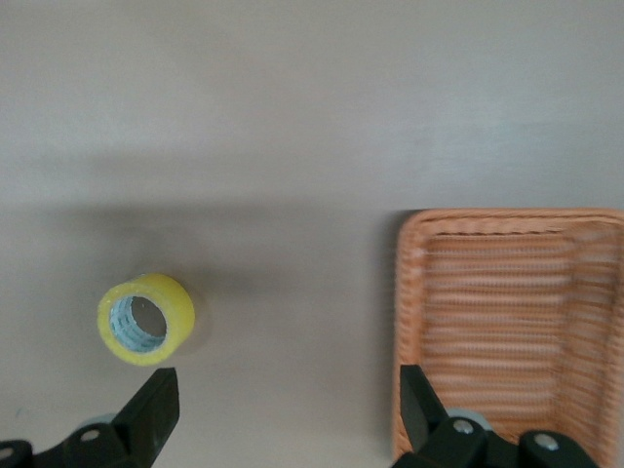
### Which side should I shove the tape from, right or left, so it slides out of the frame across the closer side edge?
Right

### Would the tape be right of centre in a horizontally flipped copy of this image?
Yes

